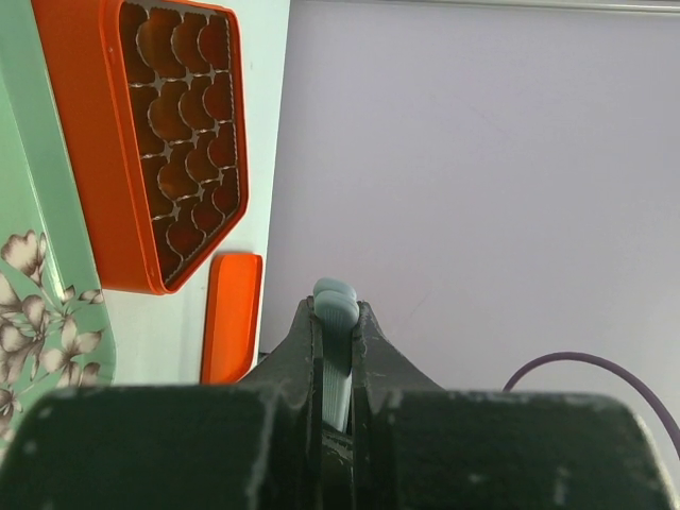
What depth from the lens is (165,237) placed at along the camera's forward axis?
303 mm

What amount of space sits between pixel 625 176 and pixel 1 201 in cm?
89.7

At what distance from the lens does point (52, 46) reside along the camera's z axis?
20.5 centimetres

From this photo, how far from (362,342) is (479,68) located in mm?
819

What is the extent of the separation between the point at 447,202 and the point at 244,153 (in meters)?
0.483

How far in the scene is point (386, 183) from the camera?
794mm

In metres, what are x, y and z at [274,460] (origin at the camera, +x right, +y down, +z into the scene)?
(-0.007, 0.020, 0.042)

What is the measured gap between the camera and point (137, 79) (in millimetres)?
247

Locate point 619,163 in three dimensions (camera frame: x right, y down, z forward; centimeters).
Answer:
(51.2, -17.6, 76.1)

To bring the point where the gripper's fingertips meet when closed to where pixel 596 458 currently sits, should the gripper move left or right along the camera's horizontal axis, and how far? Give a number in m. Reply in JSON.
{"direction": "right", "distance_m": 0.021}

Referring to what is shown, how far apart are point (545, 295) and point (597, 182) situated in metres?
0.232

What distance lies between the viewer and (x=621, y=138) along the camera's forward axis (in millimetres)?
760

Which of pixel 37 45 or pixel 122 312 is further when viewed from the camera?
pixel 122 312

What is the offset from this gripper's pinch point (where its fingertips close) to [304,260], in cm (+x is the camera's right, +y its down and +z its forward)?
(-7.4, -1.2, 65.7)

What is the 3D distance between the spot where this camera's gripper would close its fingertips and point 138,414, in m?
0.118

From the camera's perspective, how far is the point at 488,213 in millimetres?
784

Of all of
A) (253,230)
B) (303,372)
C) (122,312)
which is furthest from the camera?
(253,230)

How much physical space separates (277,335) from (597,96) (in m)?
0.753

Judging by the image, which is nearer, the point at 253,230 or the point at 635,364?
the point at 253,230

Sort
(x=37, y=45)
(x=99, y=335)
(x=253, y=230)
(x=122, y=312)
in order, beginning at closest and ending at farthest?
(x=37, y=45) < (x=99, y=335) < (x=122, y=312) < (x=253, y=230)

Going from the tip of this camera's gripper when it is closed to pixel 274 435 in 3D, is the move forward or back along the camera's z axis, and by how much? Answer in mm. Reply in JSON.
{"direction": "back", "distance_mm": 109}

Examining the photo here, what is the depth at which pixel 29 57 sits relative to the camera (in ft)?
0.668

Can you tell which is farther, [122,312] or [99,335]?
[122,312]

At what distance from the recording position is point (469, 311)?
0.792 metres

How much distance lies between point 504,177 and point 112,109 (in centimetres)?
71.0

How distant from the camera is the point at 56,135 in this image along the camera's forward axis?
22.2cm

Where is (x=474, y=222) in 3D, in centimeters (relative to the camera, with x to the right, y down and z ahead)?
(24.8, -6.7, 78.6)
